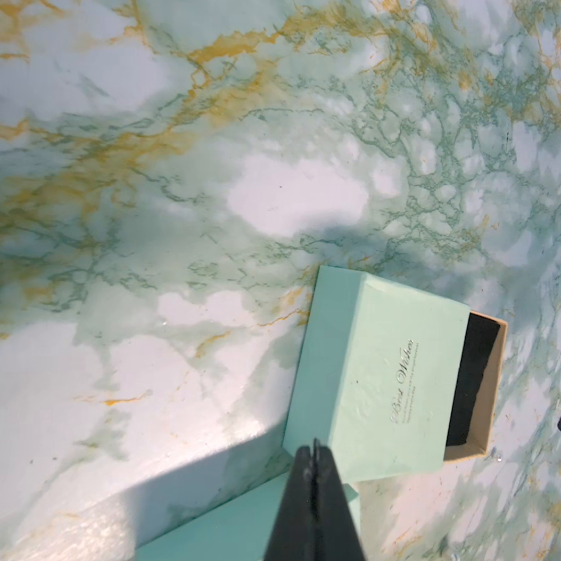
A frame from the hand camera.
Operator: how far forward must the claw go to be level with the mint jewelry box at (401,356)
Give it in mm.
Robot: 84 millimetres forward.
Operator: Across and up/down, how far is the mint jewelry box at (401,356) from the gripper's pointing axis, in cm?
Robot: 5.2 centimetres to the right, 3.4 centimetres down.
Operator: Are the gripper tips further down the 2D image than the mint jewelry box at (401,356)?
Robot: Yes.
